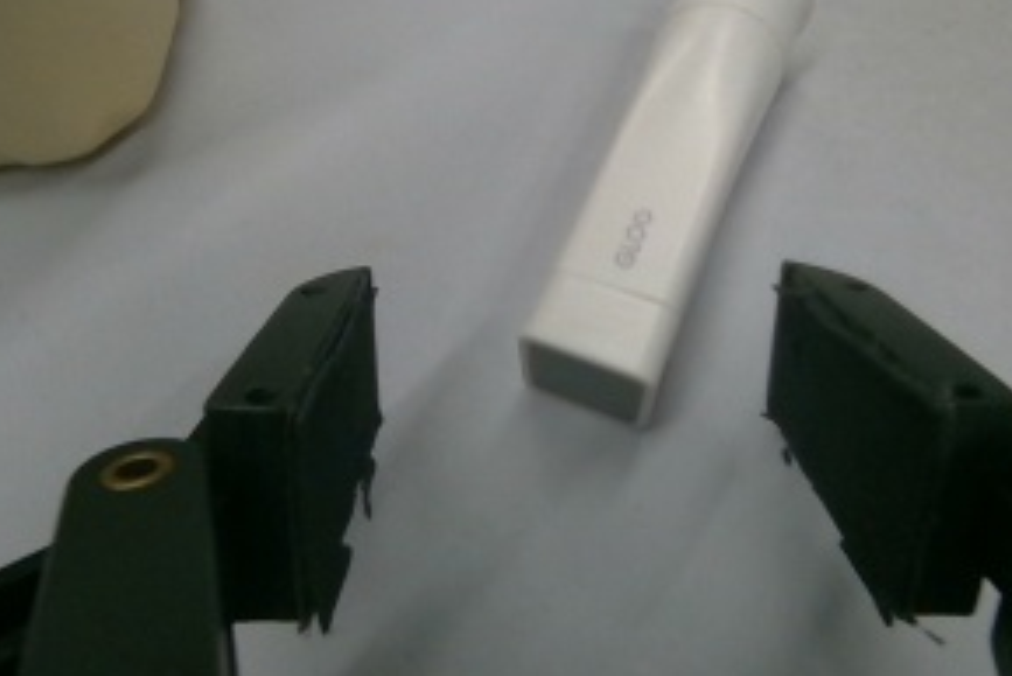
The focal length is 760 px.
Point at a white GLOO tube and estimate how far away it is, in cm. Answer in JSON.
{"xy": [604, 327], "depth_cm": 10.6}
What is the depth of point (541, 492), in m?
0.115
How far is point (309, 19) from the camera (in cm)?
17.4
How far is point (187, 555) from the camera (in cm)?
5.5
